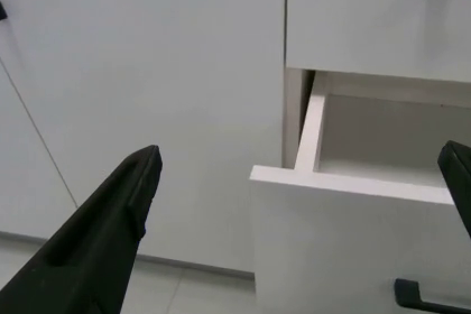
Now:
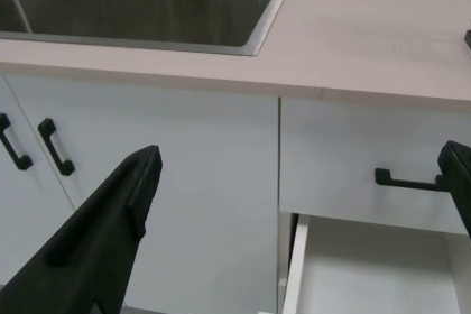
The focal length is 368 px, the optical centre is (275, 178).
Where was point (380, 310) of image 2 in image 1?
hidden
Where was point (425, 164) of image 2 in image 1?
out of view
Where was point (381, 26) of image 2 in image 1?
out of view
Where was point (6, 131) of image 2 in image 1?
out of view
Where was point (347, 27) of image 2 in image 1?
out of view
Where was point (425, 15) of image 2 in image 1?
out of view
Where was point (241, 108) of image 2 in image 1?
out of view
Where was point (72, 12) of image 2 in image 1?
out of view
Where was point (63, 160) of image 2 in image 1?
out of view
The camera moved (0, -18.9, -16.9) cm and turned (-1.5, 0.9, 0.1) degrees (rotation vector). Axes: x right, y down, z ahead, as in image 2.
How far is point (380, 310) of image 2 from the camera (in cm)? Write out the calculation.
In image 1: hidden, so can't triangulate
Estimated depth ≈ 64.3 cm
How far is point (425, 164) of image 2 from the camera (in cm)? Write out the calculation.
In image 1: out of view, so can't triangulate
Estimated depth ≈ 47.9 cm
